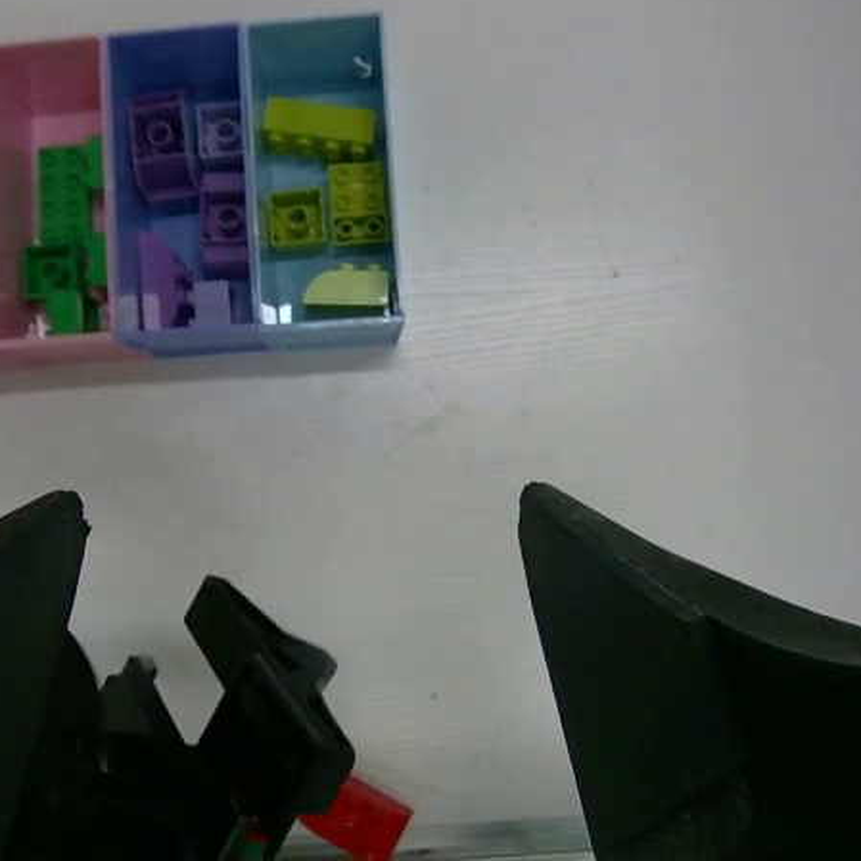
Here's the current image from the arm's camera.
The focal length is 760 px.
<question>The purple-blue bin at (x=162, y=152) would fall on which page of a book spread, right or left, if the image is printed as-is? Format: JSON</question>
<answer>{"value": "left"}</answer>
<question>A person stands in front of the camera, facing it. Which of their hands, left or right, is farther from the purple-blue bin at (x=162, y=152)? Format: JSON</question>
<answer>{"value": "left"}</answer>
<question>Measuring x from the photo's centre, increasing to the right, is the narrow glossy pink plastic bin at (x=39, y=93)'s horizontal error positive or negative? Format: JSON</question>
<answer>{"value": "negative"}</answer>
